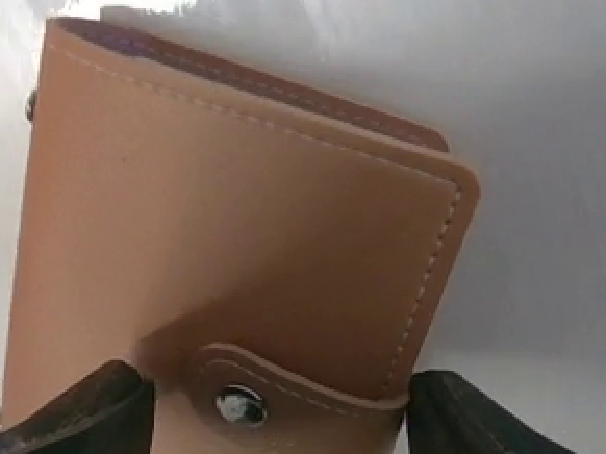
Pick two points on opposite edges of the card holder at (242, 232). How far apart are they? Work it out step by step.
Actual size ≈ 7.2 cm
Edges: (18, 254), (407, 384)
Size in pixels = sqrt((407 - 18)^2 + (384 - 254)^2) = 410 px
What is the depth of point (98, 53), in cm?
12.7
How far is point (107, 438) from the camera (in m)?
0.116
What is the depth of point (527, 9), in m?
0.147
